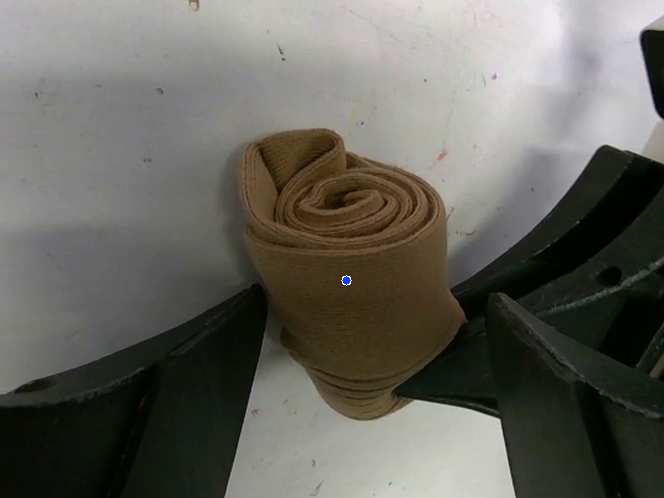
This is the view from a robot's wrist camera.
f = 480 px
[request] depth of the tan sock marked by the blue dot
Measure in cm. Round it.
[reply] 13 cm.
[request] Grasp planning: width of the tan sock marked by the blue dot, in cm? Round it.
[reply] 5 cm.
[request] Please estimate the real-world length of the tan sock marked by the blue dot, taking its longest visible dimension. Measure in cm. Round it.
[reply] 10 cm.
